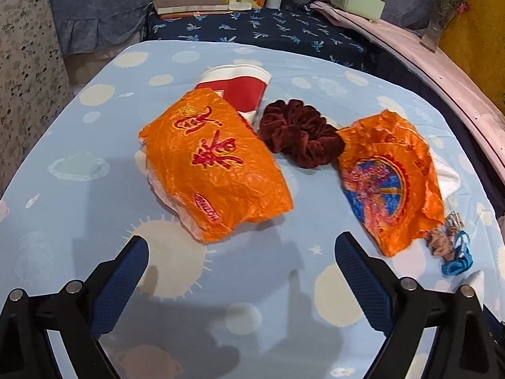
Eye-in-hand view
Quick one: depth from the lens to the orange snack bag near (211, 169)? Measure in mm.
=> I'd estimate 167 mm.
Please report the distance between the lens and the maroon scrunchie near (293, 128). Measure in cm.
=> Its depth is about 21.3 cm.
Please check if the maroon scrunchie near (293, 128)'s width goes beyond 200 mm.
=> no
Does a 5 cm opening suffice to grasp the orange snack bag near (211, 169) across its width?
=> no
